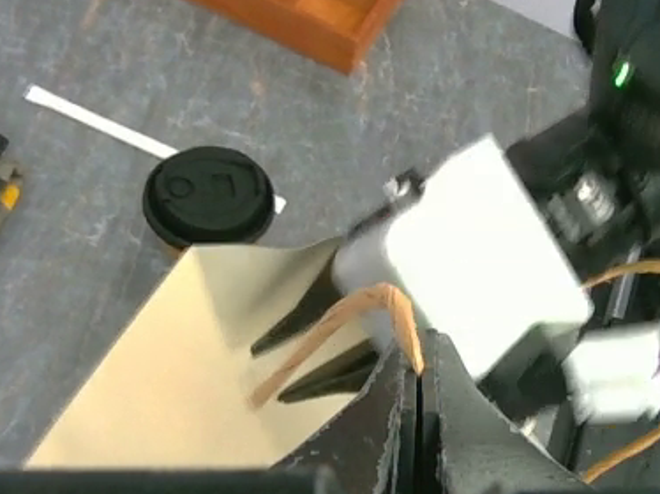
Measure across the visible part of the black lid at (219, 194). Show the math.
Physical size ≈ 8.7 cm
Endpoints: (144, 201), (274, 190)
Size in pixels = √((274 - 144)² + (201 - 190)²) = 130 px
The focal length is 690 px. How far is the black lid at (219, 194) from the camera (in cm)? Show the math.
Depth = focal length · physical size / size in pixels = 690 · 8.7 / 130 = 46.2 cm
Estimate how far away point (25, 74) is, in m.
0.60
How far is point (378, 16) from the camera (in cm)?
69.5
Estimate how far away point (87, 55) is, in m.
0.63
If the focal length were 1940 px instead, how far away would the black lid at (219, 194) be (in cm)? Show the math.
Depth = focal length · physical size / size in pixels = 1940 · 8.7 / 130 = 129.8 cm
